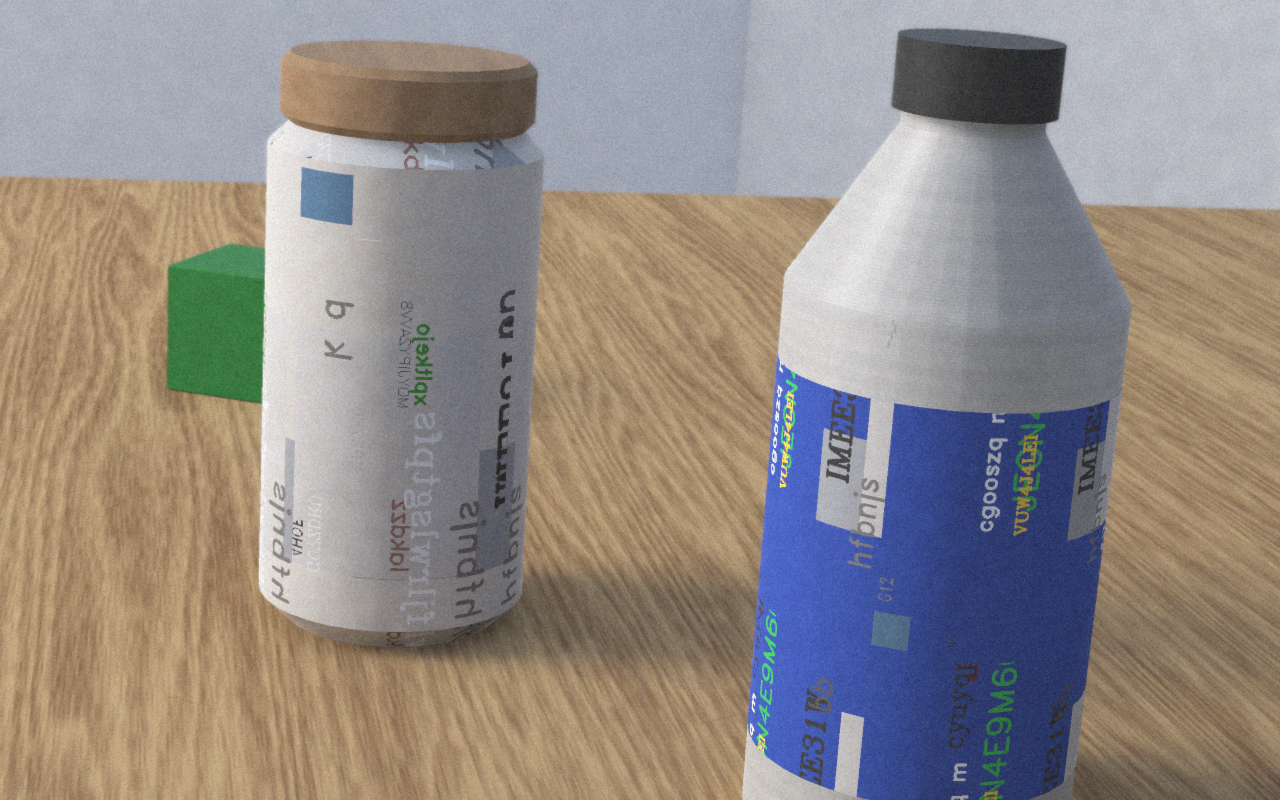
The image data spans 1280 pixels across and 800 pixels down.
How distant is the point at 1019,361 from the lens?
0.389m

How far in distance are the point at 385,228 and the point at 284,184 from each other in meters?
0.027

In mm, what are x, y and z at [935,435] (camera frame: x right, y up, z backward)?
(51, -6, -392)

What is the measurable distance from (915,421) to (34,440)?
332 mm

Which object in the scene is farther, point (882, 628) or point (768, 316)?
point (768, 316)

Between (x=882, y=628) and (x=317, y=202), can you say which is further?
(x=317, y=202)

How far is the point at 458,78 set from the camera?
1.558 feet

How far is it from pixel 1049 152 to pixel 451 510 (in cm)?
16.2

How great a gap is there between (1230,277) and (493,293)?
22.43 inches

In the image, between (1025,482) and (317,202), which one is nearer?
(1025,482)

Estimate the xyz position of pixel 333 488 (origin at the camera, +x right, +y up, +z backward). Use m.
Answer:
(-0.067, -0.019, -0.494)

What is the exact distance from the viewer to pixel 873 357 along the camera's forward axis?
39.3cm

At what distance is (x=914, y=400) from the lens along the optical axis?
1.284 feet

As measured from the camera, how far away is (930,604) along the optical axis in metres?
0.400

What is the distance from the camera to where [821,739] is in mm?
414

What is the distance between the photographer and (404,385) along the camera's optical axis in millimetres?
486

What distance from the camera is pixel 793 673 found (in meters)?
0.417
